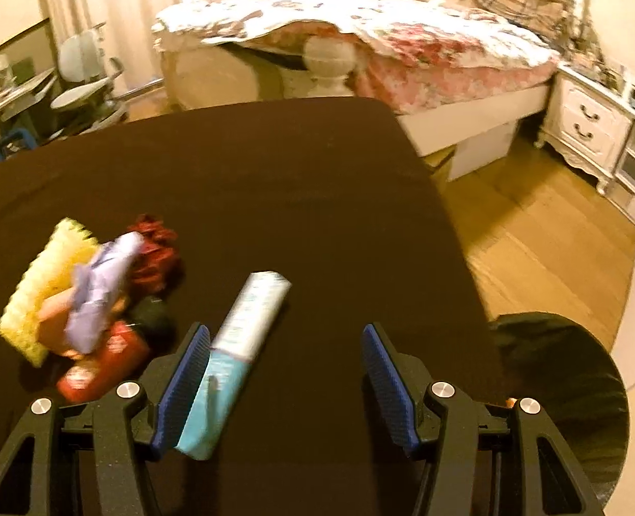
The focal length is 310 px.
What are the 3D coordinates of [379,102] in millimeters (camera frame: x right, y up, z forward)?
(74, 176, 323)

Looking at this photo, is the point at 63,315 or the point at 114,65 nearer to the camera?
the point at 63,315

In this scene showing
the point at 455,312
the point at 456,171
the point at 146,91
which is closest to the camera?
the point at 455,312

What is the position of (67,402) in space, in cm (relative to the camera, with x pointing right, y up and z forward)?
(-13.0, -7.9, 11.4)

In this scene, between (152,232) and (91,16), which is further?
(91,16)

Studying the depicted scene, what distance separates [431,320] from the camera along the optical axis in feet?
0.487

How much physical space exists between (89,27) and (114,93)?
25.92 inches

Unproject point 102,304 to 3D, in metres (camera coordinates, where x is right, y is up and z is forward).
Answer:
(-0.093, -0.021, 0.113)

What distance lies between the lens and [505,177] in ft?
4.025

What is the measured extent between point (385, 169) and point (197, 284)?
160 mm

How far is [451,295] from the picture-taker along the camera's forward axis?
157 millimetres

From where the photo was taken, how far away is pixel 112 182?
239mm

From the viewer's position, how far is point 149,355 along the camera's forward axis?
0.136 meters

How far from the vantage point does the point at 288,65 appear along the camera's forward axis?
21.22 inches

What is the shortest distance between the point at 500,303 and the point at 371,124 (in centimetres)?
78.0

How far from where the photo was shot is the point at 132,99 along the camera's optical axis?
6.764ft

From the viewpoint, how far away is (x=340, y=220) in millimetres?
196

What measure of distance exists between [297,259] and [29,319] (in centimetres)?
15.9

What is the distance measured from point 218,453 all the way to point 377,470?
0.215ft

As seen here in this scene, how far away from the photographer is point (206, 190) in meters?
0.222

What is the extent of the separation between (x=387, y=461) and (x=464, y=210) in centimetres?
112.8

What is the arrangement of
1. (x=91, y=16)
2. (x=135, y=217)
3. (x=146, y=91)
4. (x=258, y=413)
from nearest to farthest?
(x=258, y=413) < (x=135, y=217) < (x=91, y=16) < (x=146, y=91)

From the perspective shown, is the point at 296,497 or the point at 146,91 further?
the point at 146,91
